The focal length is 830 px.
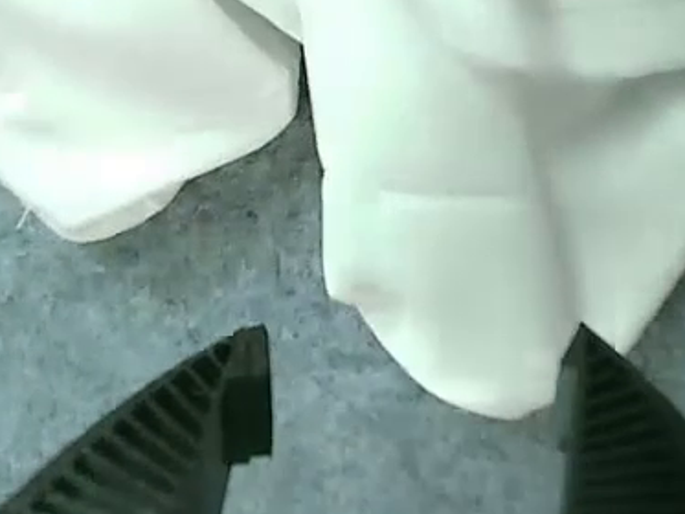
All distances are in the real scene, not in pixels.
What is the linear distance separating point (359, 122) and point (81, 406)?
0.360ft

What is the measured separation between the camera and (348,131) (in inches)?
5.11

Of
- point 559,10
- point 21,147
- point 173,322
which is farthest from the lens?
point 173,322

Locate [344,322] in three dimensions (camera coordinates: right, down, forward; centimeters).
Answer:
(0.0, 1.4, 17.5)

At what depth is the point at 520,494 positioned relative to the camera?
174mm

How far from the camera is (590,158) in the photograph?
138 mm

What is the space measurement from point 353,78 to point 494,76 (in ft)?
0.070

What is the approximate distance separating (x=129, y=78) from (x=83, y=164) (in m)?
0.022

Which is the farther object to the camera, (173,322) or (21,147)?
(173,322)

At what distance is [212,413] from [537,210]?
2.35 inches

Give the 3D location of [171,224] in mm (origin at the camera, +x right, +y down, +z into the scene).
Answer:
(-37, -7, 180)

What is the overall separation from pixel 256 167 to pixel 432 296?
5.2 centimetres

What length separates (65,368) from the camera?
0.643ft

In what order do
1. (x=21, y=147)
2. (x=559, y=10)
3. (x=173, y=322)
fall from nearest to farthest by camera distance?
(x=559, y=10), (x=21, y=147), (x=173, y=322)

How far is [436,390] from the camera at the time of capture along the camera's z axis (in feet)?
0.496

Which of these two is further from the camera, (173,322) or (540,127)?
(173,322)

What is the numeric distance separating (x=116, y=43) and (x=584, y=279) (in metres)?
0.090

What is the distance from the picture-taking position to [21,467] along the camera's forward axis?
20.6 centimetres

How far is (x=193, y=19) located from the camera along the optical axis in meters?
0.138

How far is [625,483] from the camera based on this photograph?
0.094 m

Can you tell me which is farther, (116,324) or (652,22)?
(116,324)

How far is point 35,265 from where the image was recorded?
0.627 feet

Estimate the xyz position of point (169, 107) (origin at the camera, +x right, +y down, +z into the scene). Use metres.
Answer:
(-0.032, -0.028, 0.150)
